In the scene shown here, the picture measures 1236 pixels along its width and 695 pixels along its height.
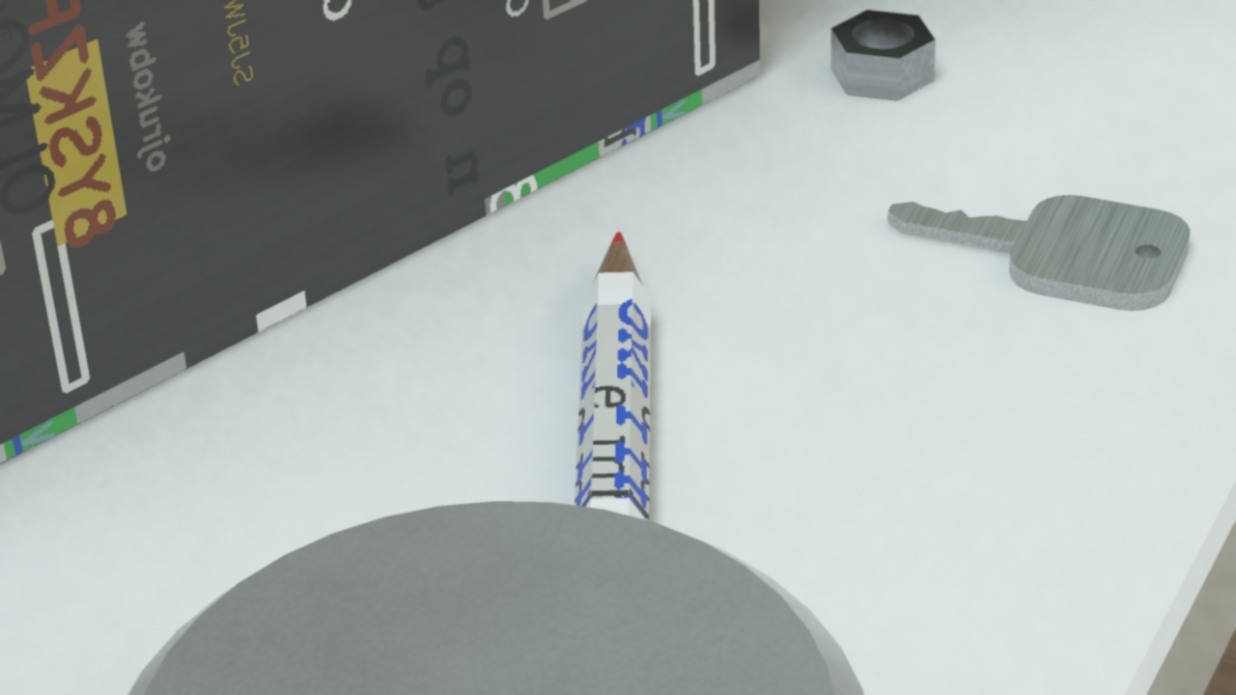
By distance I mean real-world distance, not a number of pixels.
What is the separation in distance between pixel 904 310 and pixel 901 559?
60 mm

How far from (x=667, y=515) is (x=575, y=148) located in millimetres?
94

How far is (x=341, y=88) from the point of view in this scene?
41.6cm

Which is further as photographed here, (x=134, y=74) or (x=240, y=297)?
(x=240, y=297)

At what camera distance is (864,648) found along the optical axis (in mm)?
361

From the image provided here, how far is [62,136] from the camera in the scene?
1.257ft

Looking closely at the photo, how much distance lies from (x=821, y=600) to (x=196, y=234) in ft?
0.360

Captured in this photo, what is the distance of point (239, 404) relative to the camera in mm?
410

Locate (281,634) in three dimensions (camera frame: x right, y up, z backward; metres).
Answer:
(-0.038, -0.033, -0.314)

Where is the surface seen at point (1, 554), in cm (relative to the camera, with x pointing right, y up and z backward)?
(-8.6, -2.9, -38.4)

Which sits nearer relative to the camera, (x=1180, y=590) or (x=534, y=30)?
(x=1180, y=590)

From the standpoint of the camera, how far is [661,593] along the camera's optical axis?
1.040 feet

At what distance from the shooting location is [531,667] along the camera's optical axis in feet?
1.009

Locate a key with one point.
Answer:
(1071, 247)

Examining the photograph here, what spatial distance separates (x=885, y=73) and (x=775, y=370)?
3.23 inches

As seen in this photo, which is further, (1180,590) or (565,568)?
(1180,590)

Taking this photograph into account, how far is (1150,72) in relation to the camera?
481mm

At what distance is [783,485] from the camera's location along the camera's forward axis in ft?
1.278
